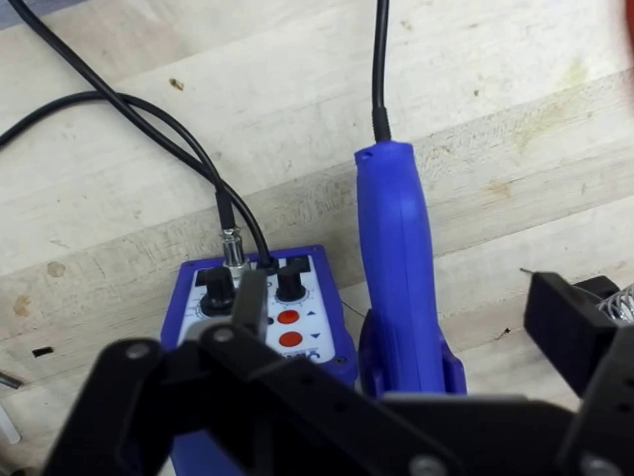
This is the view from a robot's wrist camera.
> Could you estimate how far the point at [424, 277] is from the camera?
Close to 10.1 inches.
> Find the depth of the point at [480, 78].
12.3 inches.
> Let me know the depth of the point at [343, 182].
Close to 13.1 inches.
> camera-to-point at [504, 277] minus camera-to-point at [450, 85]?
The point at [504, 277] is farther by 2.6 inches.
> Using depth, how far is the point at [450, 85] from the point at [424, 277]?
The distance is about 5.3 inches.
